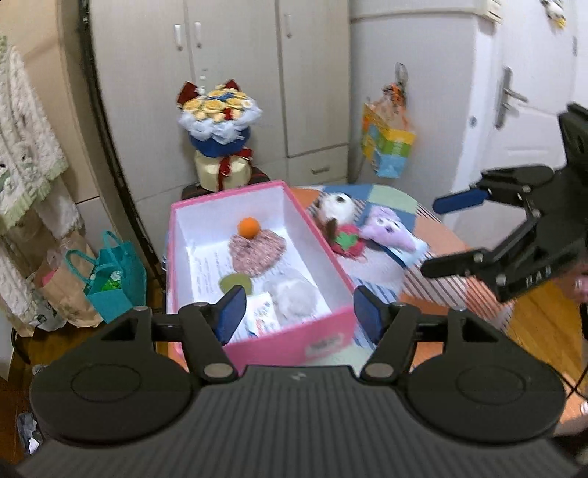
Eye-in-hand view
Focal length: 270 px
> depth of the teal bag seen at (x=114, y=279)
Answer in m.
Roughly 0.882 m
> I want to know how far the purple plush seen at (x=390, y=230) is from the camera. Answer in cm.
Roughly 46.1 cm
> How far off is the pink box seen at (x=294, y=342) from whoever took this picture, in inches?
Roughly 10.5 in
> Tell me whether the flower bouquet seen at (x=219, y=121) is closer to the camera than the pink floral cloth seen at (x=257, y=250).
No
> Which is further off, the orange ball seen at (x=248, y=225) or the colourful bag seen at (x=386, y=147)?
The colourful bag
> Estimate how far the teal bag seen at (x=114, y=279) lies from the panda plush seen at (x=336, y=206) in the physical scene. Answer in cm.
Roughly 90.3 cm
